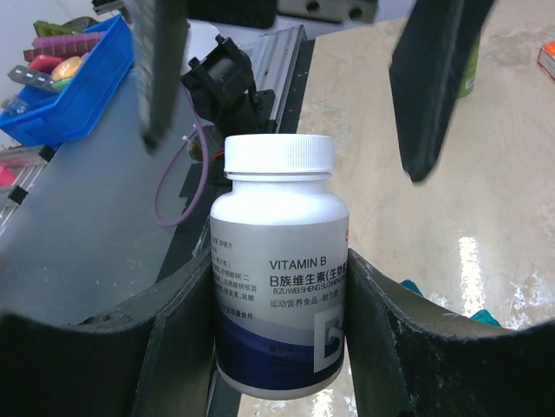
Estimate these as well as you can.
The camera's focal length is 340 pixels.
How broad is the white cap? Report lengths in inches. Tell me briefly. Close to 0.5 in.
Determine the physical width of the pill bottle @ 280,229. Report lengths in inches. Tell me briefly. Around 1.8 in, I'd say.
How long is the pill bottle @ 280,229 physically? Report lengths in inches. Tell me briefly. About 3.4 in.
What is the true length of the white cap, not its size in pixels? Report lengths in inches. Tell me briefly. Looks like 1.4 in.
